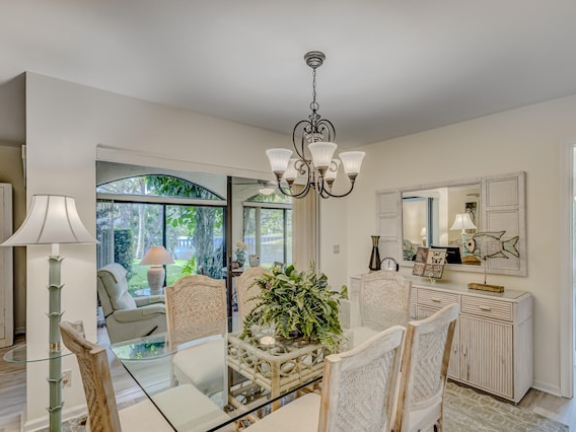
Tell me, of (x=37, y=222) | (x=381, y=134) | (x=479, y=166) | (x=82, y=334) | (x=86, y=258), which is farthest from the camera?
(x=381, y=134)

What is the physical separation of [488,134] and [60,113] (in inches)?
151

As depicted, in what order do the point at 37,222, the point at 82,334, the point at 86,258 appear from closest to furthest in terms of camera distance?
the point at 82,334
the point at 37,222
the point at 86,258

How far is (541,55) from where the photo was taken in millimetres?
2018

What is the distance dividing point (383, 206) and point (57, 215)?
3.34 metres

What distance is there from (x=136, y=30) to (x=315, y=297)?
186 cm

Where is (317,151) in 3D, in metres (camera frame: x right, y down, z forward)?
(0.18, -0.38, 1.88)

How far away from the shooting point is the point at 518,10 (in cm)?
160

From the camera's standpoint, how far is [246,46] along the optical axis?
6.49 feet

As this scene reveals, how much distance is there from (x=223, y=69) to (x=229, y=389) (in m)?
2.06

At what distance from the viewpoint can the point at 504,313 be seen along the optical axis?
2.57 metres

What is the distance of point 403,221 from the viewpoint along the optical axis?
3.84 meters

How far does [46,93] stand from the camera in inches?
96.3

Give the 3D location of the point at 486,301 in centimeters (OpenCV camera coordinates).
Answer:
(172, 74, 269)

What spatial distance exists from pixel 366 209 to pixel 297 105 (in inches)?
74.2

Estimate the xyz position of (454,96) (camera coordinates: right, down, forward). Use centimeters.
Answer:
(144, -102, 268)

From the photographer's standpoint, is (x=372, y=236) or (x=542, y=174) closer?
(x=542, y=174)

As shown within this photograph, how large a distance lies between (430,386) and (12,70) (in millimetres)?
3462

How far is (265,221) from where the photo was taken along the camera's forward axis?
4057mm

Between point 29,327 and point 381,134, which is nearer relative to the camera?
point 29,327

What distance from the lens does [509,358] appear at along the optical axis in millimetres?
2541

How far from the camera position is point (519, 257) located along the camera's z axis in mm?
2874

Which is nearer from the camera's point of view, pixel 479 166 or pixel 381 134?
pixel 479 166
